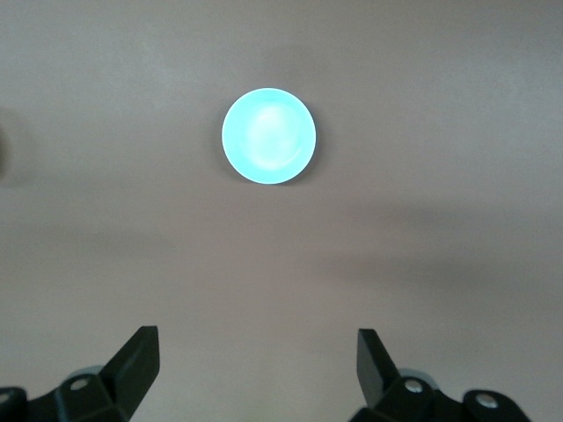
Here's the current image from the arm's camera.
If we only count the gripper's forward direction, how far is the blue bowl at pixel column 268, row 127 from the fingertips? About 0.311 m.
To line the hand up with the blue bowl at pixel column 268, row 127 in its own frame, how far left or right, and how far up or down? Left 0.006 m, up 0.139 m.
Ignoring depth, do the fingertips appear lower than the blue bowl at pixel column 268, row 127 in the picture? Yes.
